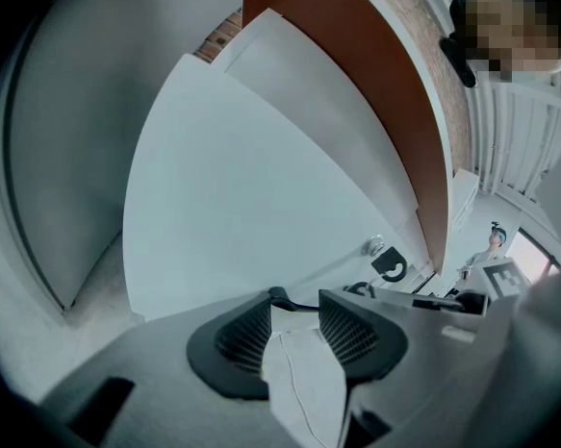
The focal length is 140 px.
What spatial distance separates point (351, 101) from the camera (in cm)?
9.2

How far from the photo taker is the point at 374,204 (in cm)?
16.2

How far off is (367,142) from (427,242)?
1.361 feet

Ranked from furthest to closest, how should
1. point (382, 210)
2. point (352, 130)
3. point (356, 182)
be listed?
point (382, 210) > point (356, 182) > point (352, 130)

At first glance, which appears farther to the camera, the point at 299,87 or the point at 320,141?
the point at 320,141

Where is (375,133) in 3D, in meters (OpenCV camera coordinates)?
(0.091, -0.089, 0.110)

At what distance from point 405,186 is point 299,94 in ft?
0.585

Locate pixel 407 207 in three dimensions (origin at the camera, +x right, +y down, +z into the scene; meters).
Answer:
(0.199, -0.026, 0.180)

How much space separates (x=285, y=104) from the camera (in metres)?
0.089

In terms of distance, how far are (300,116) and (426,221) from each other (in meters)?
0.306

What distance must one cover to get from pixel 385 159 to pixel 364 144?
1.44 inches

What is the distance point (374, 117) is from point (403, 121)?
0.029 m

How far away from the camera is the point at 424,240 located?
305mm

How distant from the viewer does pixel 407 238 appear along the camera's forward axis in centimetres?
25.5

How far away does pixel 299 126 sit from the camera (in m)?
0.100

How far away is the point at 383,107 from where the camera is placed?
8.4 centimetres

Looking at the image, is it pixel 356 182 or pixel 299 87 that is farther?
pixel 356 182

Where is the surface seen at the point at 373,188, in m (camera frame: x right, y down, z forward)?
(0.109, -0.041, 0.148)

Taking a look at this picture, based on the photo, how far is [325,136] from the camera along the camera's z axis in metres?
0.108

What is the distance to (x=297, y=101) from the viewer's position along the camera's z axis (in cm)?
8.9

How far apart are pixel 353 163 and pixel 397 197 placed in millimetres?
101

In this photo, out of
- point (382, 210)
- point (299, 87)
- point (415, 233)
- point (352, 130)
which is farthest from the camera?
point (415, 233)
